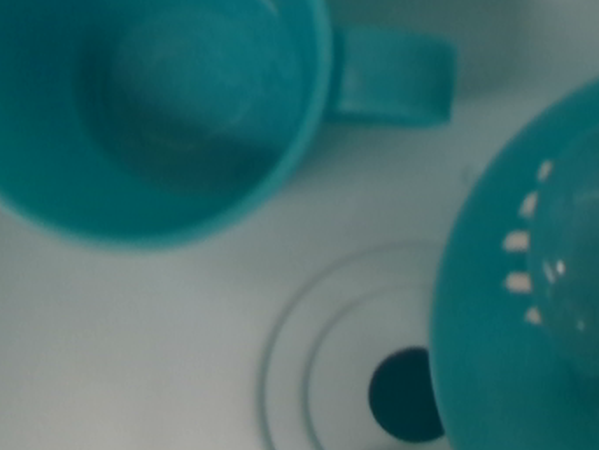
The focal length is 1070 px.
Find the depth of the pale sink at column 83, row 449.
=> Somewhere near 8.0in.
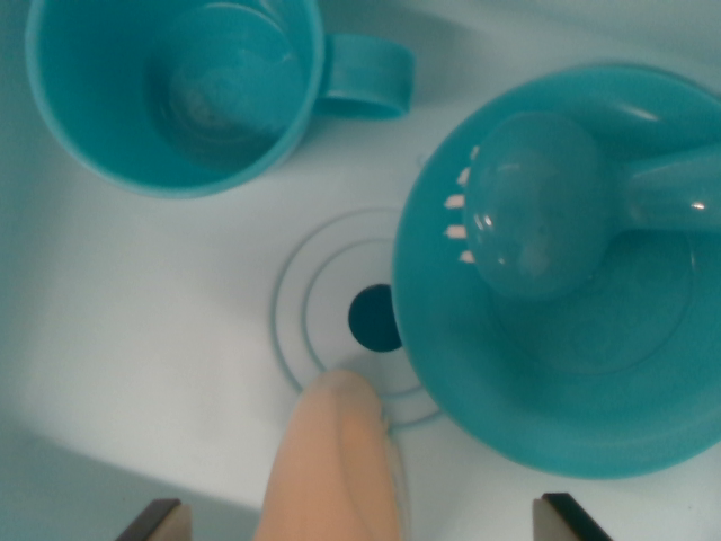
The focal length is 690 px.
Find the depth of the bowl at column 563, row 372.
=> Somewhere near 6.8in.
